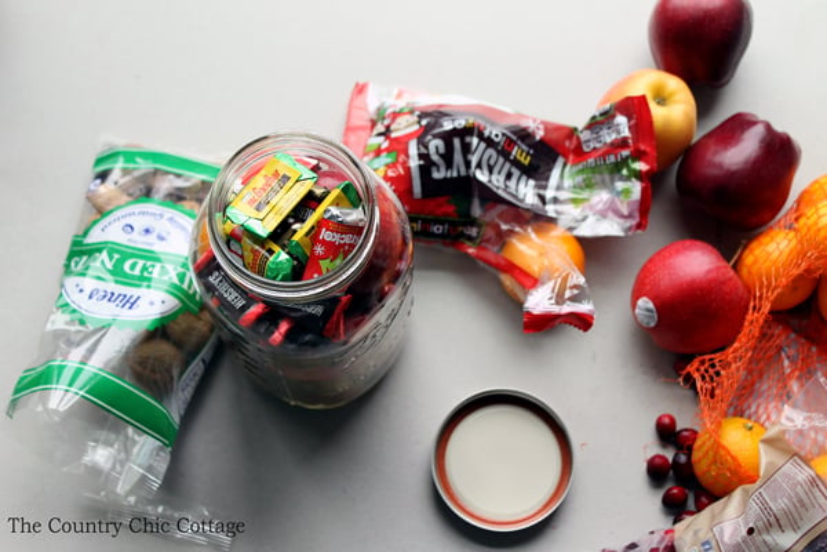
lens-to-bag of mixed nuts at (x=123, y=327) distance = 718 mm
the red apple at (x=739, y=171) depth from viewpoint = 755 mm
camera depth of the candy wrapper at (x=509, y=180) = 774 mm
